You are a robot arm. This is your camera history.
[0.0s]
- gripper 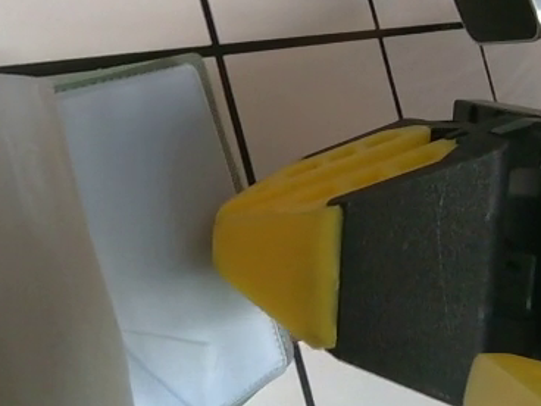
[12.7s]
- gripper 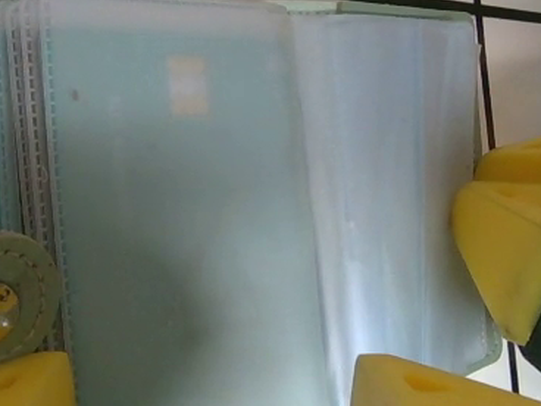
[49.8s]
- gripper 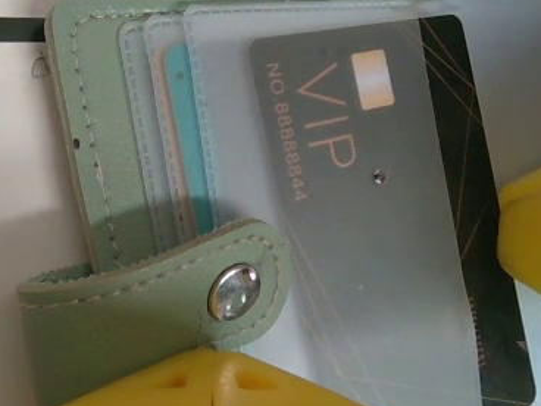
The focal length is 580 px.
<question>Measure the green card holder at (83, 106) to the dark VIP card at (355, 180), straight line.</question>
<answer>53 millimeters</answer>
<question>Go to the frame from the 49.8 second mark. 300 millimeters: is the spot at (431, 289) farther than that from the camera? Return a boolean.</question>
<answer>false</answer>
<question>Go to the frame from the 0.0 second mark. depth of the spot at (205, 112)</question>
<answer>178 millimeters</answer>
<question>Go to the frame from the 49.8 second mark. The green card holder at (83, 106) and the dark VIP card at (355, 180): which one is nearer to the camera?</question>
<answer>the green card holder</answer>
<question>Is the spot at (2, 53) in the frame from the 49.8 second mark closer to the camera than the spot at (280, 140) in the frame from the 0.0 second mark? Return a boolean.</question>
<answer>true</answer>
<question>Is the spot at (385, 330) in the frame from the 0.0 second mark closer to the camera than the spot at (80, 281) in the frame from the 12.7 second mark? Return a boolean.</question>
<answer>false</answer>
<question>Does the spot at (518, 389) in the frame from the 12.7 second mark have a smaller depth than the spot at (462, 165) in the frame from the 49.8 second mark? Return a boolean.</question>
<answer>false</answer>
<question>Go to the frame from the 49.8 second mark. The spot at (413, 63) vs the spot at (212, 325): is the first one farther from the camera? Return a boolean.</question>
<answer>true</answer>
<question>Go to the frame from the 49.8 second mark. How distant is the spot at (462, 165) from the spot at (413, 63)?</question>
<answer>25 millimeters</answer>
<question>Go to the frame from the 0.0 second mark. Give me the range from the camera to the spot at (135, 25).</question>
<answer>169 millimeters</answer>
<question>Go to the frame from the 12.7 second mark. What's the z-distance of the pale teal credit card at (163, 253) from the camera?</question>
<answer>107 millimeters</answer>
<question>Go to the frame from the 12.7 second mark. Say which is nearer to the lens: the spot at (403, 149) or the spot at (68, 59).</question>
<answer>the spot at (68, 59)</answer>
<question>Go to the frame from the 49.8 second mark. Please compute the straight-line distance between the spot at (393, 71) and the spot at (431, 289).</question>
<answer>45 millimeters</answer>
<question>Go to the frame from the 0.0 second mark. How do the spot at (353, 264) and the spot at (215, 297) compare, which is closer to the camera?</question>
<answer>the spot at (353, 264)</answer>
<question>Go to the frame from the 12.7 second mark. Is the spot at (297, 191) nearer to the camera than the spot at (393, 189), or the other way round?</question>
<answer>the spot at (297, 191)</answer>
